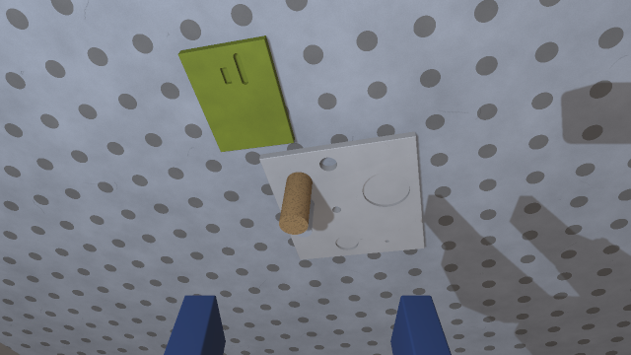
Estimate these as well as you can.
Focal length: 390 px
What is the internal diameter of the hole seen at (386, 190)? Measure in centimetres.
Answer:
Approx. 5.1 cm
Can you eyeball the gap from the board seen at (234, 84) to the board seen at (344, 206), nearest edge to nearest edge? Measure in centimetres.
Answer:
Approx. 1.3 cm
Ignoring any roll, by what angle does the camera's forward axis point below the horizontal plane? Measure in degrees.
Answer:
Approx. 49 degrees
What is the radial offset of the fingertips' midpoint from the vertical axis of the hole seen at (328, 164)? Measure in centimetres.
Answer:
Approx. 14.5 cm
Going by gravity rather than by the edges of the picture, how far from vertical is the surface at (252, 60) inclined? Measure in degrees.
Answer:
Approx. 90 degrees
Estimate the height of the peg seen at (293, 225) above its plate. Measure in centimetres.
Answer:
Approx. 6.2 cm
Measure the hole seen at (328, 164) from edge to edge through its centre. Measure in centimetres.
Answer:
Approx. 1.8 cm
